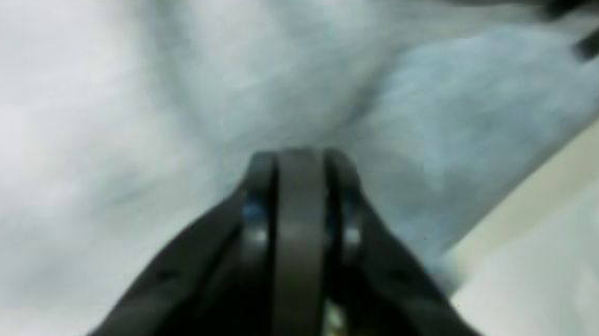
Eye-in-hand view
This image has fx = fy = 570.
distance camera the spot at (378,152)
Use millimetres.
The picture puts the spot at (378,152) at a depth of 153 millimetres.
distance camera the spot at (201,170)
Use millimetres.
The picture puts the spot at (201,170) at a depth of 147 millimetres.
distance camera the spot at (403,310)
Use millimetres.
The picture puts the spot at (403,310) at a depth of 76 millimetres.
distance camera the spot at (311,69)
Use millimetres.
The picture puts the spot at (311,69) at a depth of 154 millimetres.
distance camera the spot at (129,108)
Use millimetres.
The picture puts the spot at (129,108) at a depth of 144 millimetres.
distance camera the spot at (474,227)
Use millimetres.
The picture puts the spot at (474,227) at a depth of 155 millimetres.
